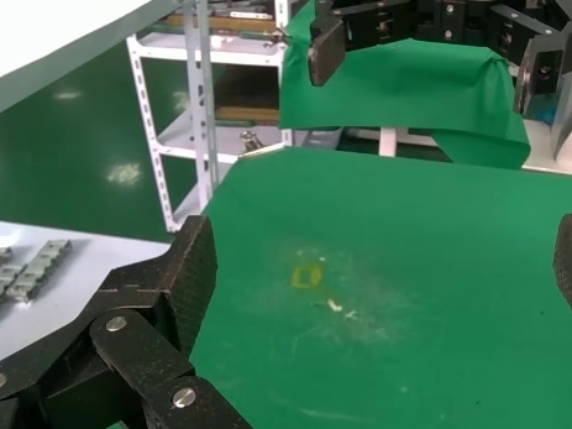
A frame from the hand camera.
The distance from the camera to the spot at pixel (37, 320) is 709mm.
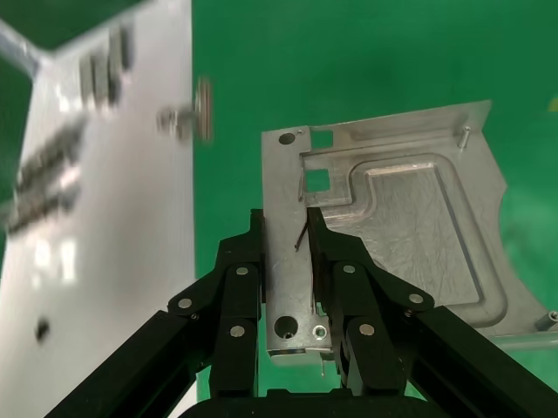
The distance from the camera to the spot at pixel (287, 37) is 415mm.
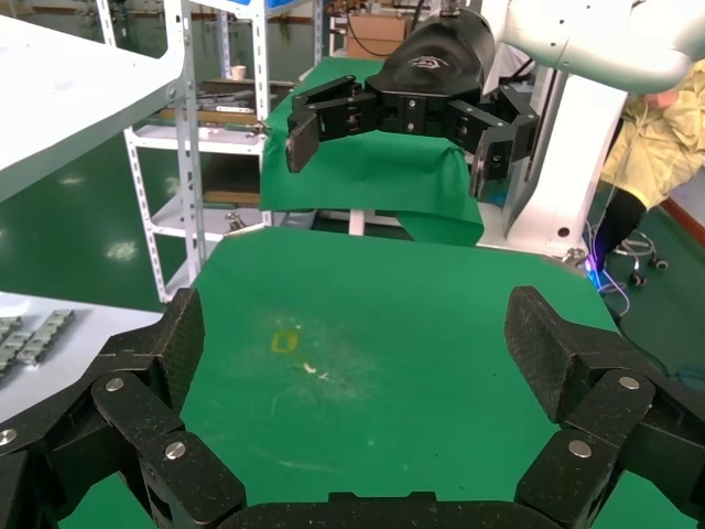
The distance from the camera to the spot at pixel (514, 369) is 592mm.
